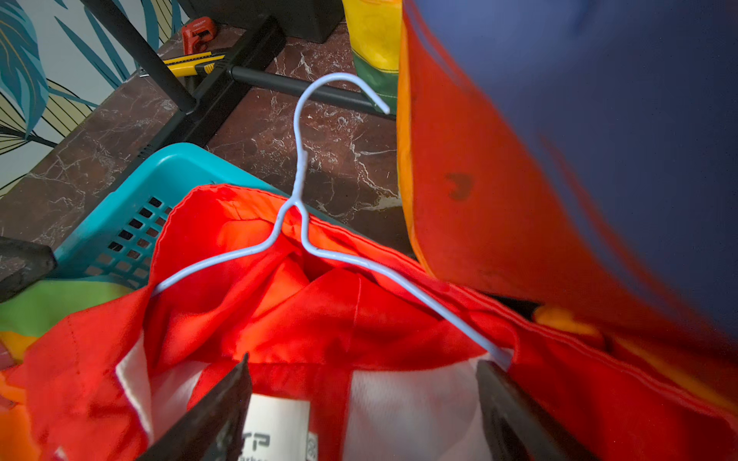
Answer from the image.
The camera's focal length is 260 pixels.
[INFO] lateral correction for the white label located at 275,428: Left
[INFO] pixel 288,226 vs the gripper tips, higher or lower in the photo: Higher
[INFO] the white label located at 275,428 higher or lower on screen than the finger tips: Lower
